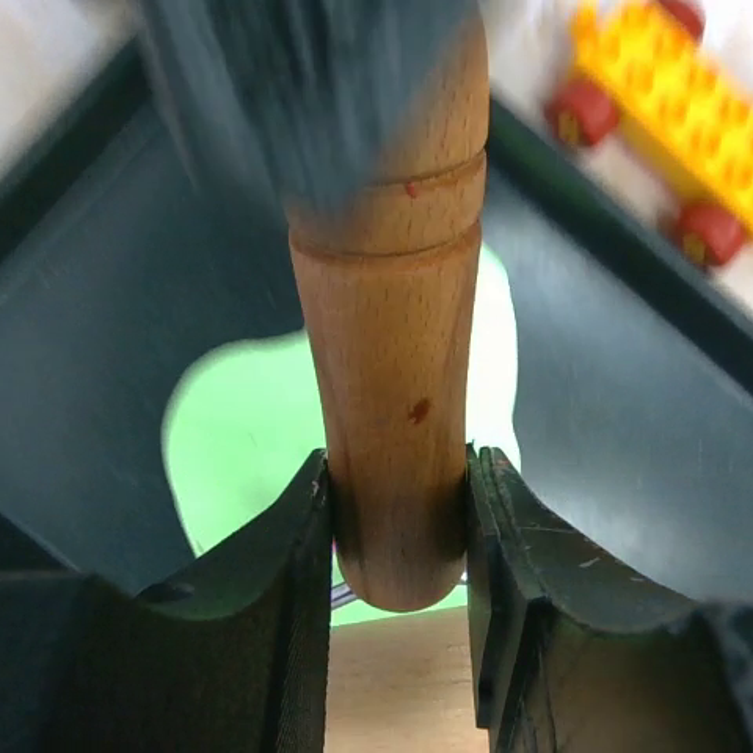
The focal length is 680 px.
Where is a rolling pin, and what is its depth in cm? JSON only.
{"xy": [385, 258], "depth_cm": 9.1}
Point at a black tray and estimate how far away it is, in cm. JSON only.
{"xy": [698, 454], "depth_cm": 26.1}
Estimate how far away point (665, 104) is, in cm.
23.3
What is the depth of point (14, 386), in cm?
24.5
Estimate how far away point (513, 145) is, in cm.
25.1
